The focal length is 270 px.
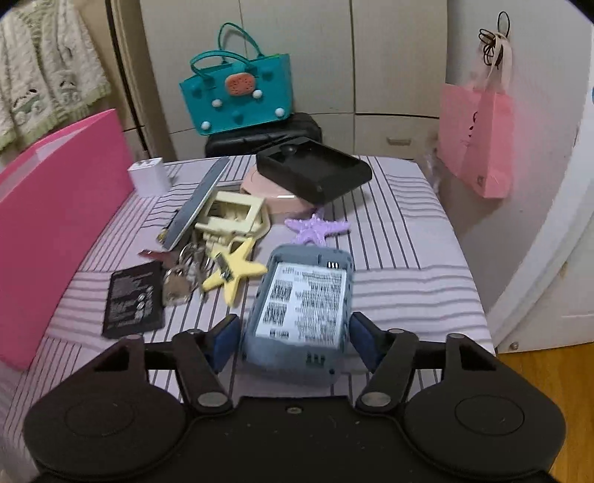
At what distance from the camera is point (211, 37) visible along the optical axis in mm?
682

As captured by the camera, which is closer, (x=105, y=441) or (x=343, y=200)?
(x=105, y=441)

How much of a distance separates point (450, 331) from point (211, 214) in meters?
0.21

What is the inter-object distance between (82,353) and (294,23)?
98.6 centimetres

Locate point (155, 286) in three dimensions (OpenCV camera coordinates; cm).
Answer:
(-10.3, 2.1, 18.9)

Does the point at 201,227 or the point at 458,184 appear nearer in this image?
the point at 201,227

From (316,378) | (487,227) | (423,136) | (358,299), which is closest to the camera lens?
(316,378)

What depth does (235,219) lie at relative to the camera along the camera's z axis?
225 millimetres

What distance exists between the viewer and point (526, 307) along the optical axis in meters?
0.56

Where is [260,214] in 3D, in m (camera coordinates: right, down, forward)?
(-0.025, -0.034, 0.215)

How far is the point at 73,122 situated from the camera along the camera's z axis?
2.365 ft

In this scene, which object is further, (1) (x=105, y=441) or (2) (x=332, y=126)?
(2) (x=332, y=126)

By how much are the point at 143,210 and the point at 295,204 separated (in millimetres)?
177

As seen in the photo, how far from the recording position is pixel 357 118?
2.972 ft

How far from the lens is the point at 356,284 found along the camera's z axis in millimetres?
188

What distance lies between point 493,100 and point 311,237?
1.885 feet

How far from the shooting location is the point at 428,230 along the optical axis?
0.22 meters

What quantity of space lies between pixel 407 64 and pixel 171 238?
98.3 cm

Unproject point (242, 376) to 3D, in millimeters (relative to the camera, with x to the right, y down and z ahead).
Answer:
(-29, 68, 147)

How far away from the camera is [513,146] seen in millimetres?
453

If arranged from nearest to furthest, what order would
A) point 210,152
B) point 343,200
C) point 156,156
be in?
point 343,200, point 210,152, point 156,156

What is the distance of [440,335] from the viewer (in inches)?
6.03

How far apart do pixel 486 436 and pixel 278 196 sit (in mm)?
216
